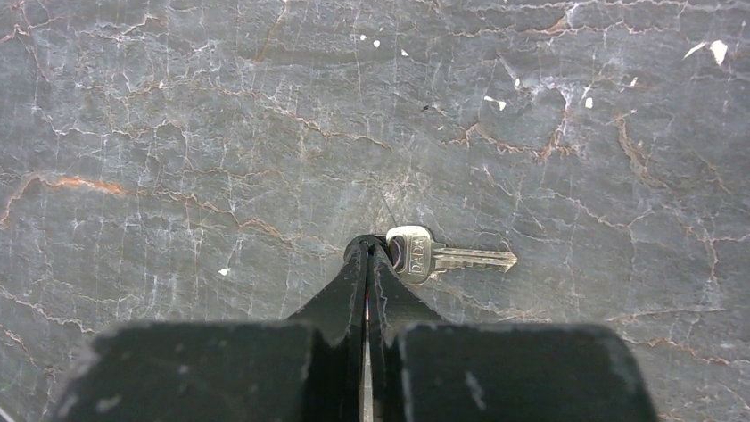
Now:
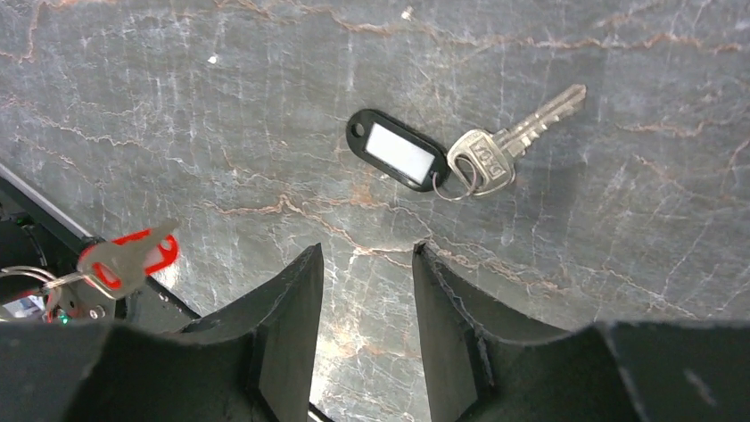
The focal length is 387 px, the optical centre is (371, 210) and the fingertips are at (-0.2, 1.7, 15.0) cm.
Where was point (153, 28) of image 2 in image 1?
[161, 229]
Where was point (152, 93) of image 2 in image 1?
[146, 288]
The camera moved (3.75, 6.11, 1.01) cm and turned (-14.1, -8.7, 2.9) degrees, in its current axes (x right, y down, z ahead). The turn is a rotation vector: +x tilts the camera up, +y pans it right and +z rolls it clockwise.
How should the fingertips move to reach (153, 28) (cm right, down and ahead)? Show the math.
In image 1: (161, 229)
Lens distortion: small
With the camera's turn undone = (161, 229) rotated by (14.1, 8.7, -2.9) degrees = (228, 143)
Parallax in y = 143 - 28 = 115 px
Pixels from centre = 143 - 210 = -67 px
Depth = (focal length * move down - pixels from centre * move ahead) / parallax = (387 * 6.11 - (-67) * 1.01) / 115 = (2364.57 - (-67.67)) / 115 = 2432.24 / 115 = 21.1 cm
Right of the camera = (x - centre x) * depth / focal length = (153 - 371) * 21.1 / 387 = -11.9 cm
Down from the camera = (y - centre y) * depth / focal length = (28 - 210) * 21.1 / 387 = -9.9 cm
From the fingertips = (right, down, depth) - fingertips = (-11.9, -9.9, 21.1) - (-0.2, 1.7, 15.0) = (-11.7, -11.6, 6.1) cm
Would closing now pinch that exact spot? no
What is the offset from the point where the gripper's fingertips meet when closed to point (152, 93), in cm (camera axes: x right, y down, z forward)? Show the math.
In image 1: (146, 288)
Lens distortion: small
With the camera's turn undone = (146, 288) rotated by (14.1, 8.7, -2.9) degrees = (224, 198)
Parallax in y = 198 - 93 = 105 px
Pixels from centre = 198 - 210 = -12 px
Depth = (focal length * move down - pixels from centre * move ahead) / parallax = (387 * 6.11 - (-12) * 1.01) / 105 = (2364.57 - (-12.12)) / 105 = 2376.69 / 105 = 22.6 cm
Right of the camera = (x - centre x) * depth / focal length = (152 - 371) * 22.6 / 387 = -12.8 cm
Down from the camera = (y - centre y) * depth / focal length = (93 - 210) * 22.6 / 387 = -6.8 cm
From the fingertips = (right, down, depth) - fingertips = (-12.8, -6.8, 22.6) - (-0.2, 1.7, 15.0) = (-12.6, -8.5, 7.6) cm
Would closing now pinch that exact spot? no
